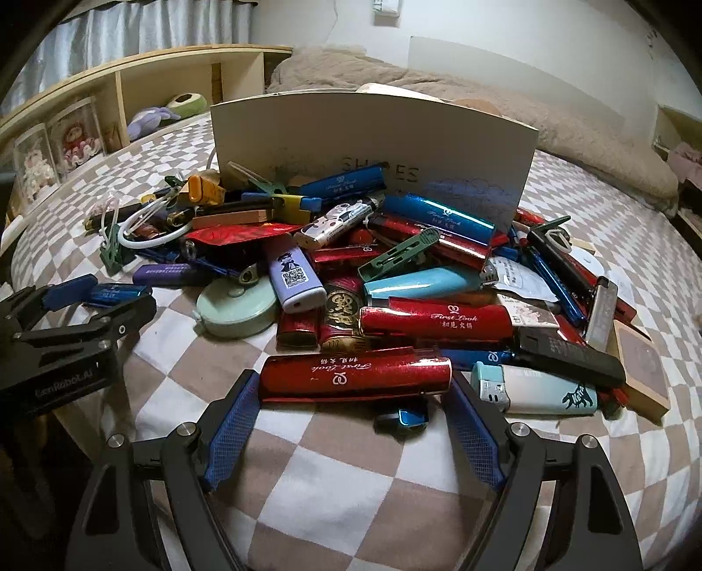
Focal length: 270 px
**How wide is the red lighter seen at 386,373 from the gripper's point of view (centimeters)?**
I'd estimate 1.9 centimeters.

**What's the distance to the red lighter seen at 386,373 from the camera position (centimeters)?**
Somewhere near 10.4 centimeters.

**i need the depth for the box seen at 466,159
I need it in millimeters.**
It's 176 millimeters away.

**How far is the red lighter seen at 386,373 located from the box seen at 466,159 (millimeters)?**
Somewhere around 172 millimeters.

